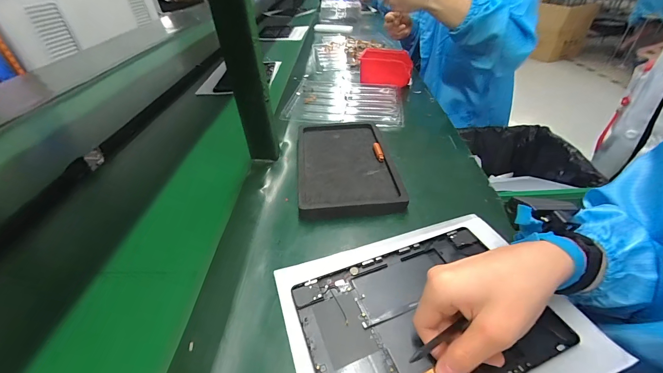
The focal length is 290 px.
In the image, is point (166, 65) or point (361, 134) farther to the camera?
point (166, 65)

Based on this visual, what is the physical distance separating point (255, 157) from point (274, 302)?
27.1cm

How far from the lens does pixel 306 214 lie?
15.72 inches

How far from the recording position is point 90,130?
103.8 cm

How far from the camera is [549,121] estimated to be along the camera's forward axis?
2.088 meters

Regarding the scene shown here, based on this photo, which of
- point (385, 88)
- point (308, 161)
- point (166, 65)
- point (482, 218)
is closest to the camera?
point (482, 218)

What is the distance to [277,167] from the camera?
50.1cm

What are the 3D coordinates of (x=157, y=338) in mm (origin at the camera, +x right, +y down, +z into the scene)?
(-247, 216, 412)

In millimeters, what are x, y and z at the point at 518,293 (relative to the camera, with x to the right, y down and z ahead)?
(145, 83, 226)

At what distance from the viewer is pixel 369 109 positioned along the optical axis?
0.684 m

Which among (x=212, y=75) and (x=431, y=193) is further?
(x=212, y=75)

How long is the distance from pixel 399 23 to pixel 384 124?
17.86 inches

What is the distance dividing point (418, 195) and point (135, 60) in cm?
120.7

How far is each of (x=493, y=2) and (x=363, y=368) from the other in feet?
2.212

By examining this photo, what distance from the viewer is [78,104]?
99.0cm

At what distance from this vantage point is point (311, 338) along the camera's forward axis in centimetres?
28.1

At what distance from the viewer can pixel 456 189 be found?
45.4cm

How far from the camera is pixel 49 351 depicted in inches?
13.80

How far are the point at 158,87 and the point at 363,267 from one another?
3.983 ft

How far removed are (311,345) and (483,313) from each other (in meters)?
0.154

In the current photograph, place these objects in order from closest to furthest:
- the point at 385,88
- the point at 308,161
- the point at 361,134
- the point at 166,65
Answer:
the point at 308,161 < the point at 361,134 < the point at 385,88 < the point at 166,65

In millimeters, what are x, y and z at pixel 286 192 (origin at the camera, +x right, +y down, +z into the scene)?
(-70, 9, 454)
